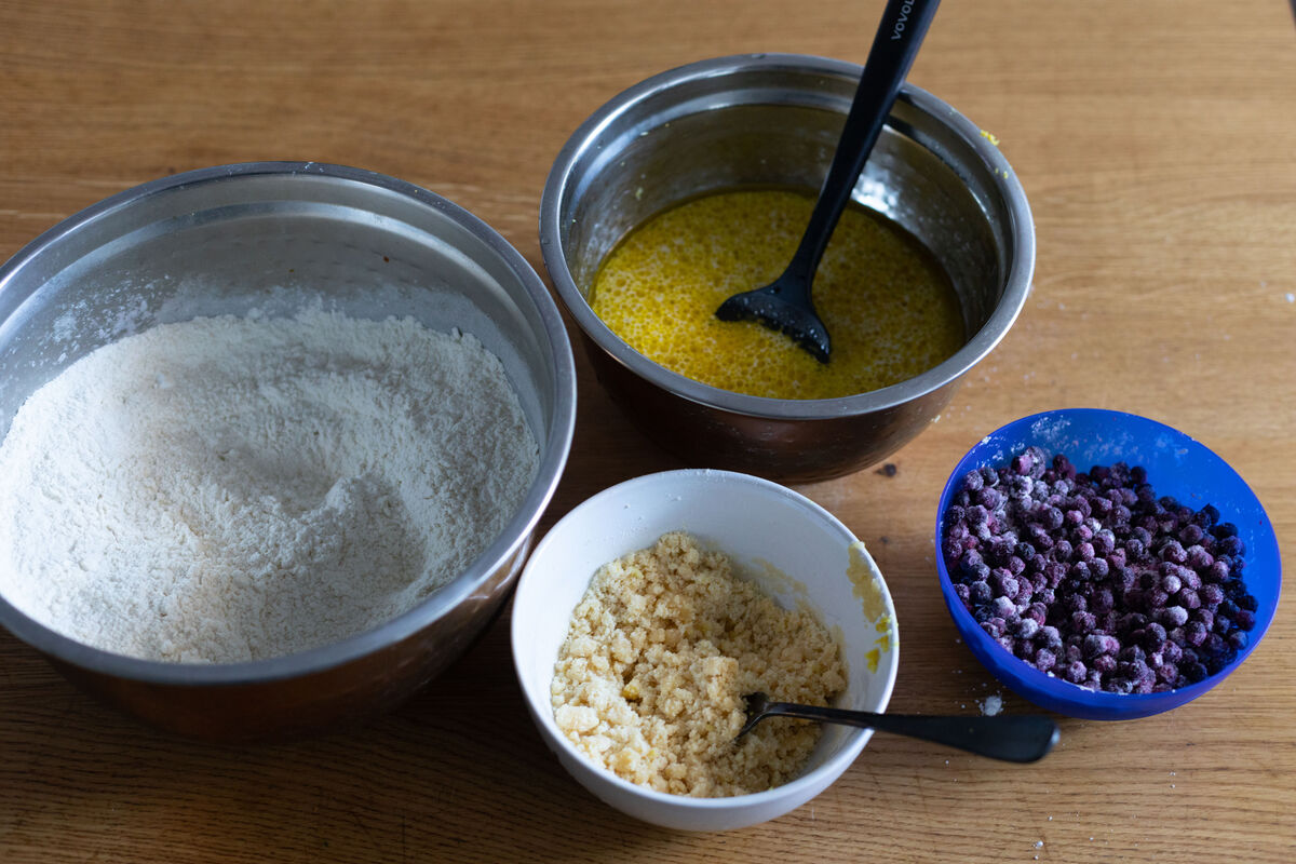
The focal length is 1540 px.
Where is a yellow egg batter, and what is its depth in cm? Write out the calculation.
Position in the image: (750, 254)
Edges: (596, 278), (961, 319)
Span in pixels = sqrt((961 - 596)**2 + (319 - 278)**2) = 367 px
Physical span ~ 16.2 cm
Depth = focal length * physical span / span in pixels = 1540 * 16.2 / 367 = 68.0 cm
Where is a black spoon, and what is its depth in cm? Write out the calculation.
Position in the image: (928, 727)
Edges: (746, 709), (1055, 740)
Span in pixels = sqrt((1055 - 746)**2 + (740 - 709)**2) = 311 px
Physical span ~ 10.2 cm
Depth = focal length * physical span / span in pixels = 1540 * 10.2 / 311 = 50.5 cm
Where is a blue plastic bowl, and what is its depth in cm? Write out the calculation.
Position in the image: (1166, 478)
Edges: (1050, 709), (1164, 427)
Span in pixels = sqrt((1164 - 1050)**2 + (709 - 427)**2) = 304 px
Physical span ~ 12.2 cm
Depth = focal length * physical span / span in pixels = 1540 * 12.2 / 304 = 61.8 cm
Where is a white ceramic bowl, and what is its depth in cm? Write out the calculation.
Position in the image: (760, 554)
Edges: (517, 585), (895, 643)
Span in pixels = sqrt((895 - 517)**2 + (643 - 585)**2) = 382 px
Physical span ~ 14.2 cm
Depth = focal length * physical span / span in pixels = 1540 * 14.2 / 382 = 57.2 cm
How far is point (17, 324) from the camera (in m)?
0.585
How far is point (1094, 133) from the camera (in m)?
0.767
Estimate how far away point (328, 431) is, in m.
0.624
